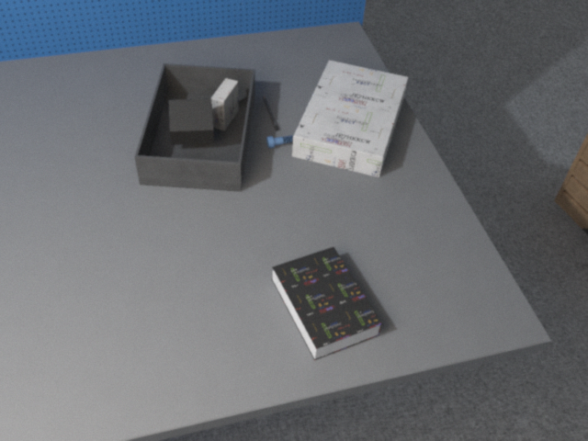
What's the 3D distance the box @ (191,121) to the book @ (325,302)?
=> 0.47 m
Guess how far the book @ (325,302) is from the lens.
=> 1.08 m
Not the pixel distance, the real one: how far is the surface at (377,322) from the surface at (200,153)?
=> 0.53 m
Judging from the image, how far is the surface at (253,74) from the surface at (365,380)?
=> 0.72 m
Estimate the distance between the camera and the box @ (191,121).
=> 1.29 m
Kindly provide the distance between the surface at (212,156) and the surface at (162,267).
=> 0.29 m
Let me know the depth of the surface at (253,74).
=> 1.42 m
